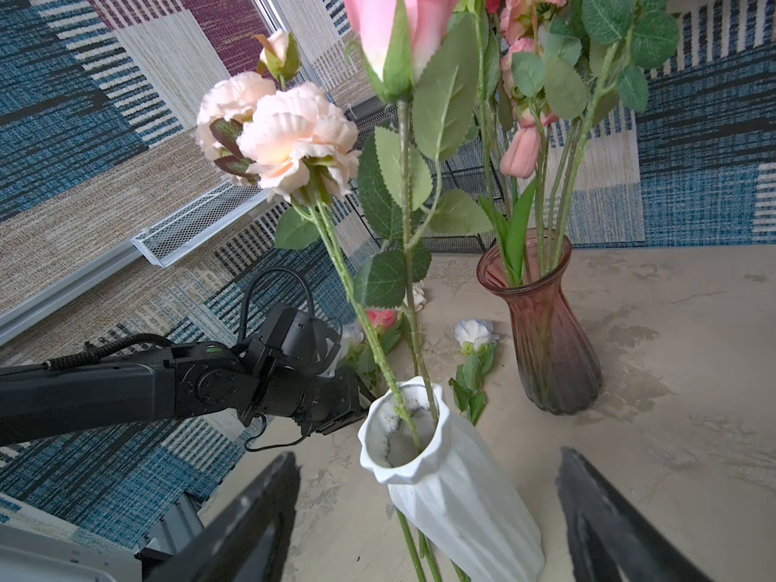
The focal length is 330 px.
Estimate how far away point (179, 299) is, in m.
0.628
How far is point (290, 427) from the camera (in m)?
0.649
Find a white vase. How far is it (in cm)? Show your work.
Pixel: (451, 490)
Endpoints: (414, 524), (494, 458)
Span in the image = sqrt((494 - 414)^2 + (524 - 458)^2) = 104 px
Physical span: about 7.1 cm
Distance from the camera = focal length * physical span / span in the image = 330 * 7.1 / 104 = 22.5 cm
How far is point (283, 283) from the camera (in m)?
0.772
